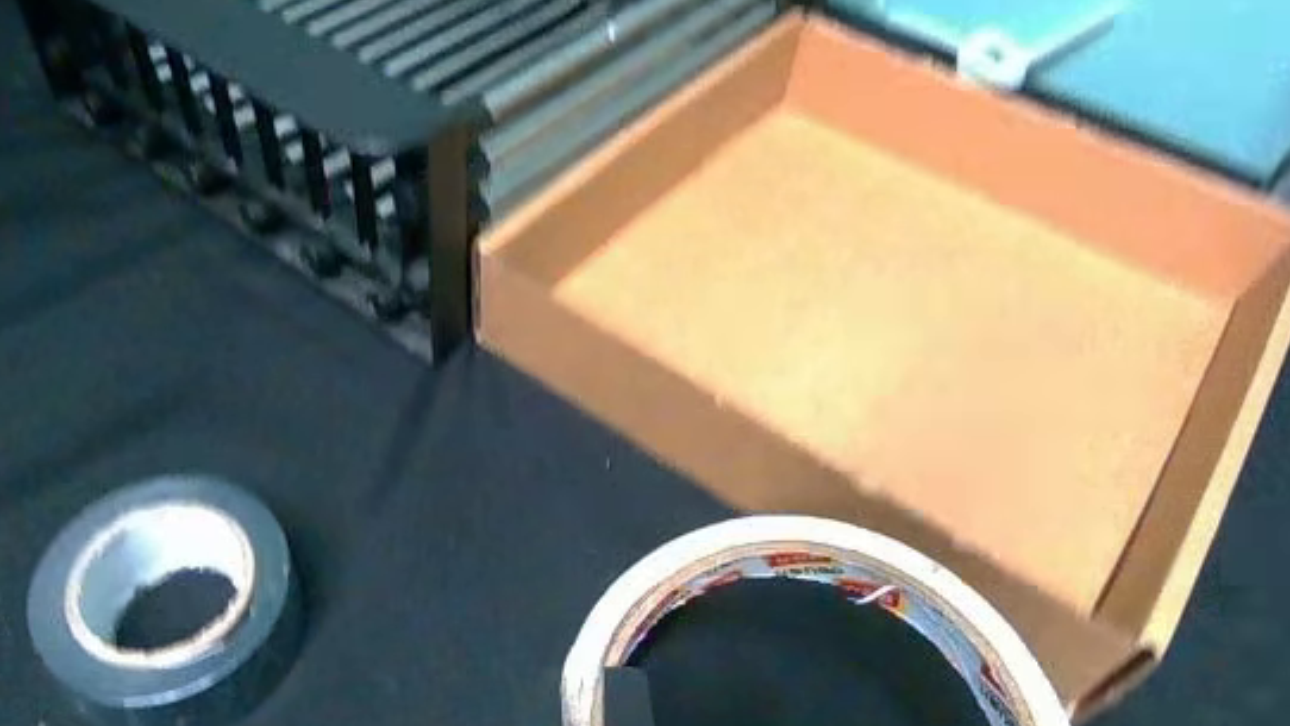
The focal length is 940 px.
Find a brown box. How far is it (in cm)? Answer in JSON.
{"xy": [879, 293], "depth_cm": 32.6}
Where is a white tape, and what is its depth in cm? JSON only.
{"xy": [841, 555], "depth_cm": 19.1}
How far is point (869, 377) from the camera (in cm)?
30.1
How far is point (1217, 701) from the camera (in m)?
0.230
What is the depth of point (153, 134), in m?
0.340
